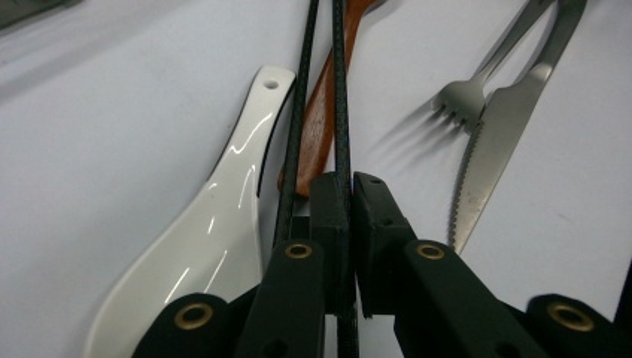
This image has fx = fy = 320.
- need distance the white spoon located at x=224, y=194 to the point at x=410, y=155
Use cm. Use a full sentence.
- The distance of the white spoon located at x=224, y=194 from the point at x=410, y=155 is about 8.5 centimetres.
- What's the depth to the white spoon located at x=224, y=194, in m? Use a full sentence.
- The estimated depth of the white spoon located at x=224, y=194 from the camera is 0.097 metres.
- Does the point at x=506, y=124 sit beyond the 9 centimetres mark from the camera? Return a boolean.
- True
